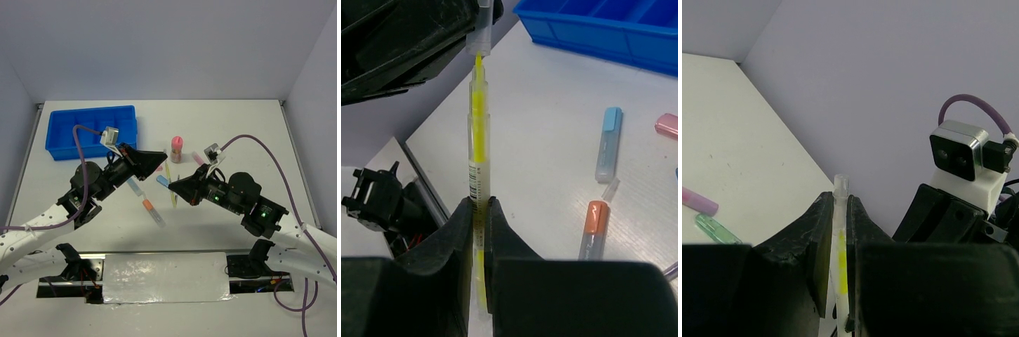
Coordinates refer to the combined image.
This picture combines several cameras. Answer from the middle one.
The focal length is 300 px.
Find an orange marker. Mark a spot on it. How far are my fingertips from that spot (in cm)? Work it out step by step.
Where the fingertips would meet: pixel (480, 206), depth ≈ 14.9 cm
Orange marker: pixel (593, 230), depth ≈ 36.5 cm
Forward = object depth − fingertip depth = 36.5 − 14.9 = 21.6 cm
Right of the fingertips ≈ 13.0 cm
Down from the fingertips ≈ 5.7 cm
Distance = √(forward² + right² + down²) = √(21.6² + 13.0² + 5.7²) = 25.8 cm
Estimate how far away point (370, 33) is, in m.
0.136
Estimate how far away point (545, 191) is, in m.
0.449
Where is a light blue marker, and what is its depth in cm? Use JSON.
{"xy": [609, 143], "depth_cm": 41.7}
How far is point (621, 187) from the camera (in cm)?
38.8
